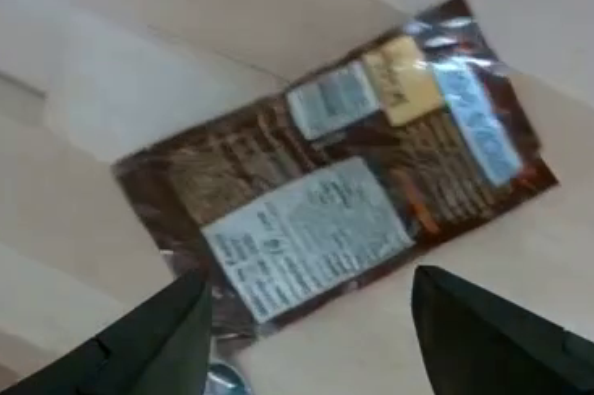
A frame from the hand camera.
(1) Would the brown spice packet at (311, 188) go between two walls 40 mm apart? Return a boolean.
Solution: False
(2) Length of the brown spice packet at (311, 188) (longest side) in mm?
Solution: 126
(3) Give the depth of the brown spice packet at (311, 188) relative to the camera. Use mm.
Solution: 171
